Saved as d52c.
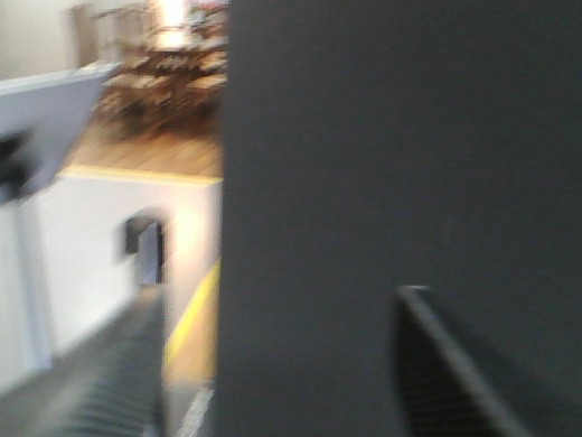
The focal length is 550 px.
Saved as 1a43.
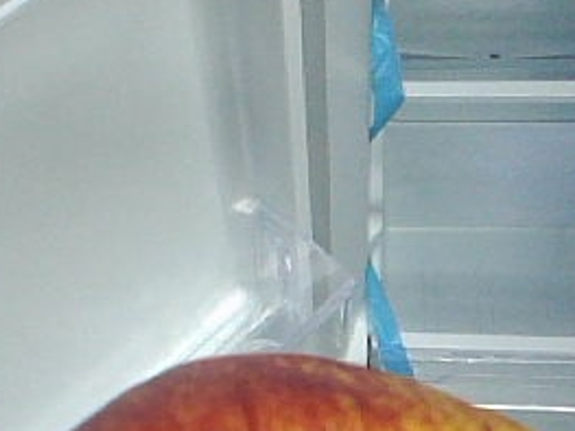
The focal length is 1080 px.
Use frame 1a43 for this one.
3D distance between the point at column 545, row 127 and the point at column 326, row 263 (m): 0.67
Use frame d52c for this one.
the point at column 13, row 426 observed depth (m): 0.07
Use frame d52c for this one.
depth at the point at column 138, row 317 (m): 0.11
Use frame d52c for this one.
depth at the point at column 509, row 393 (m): 0.08
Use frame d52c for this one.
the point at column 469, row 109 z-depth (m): 0.37
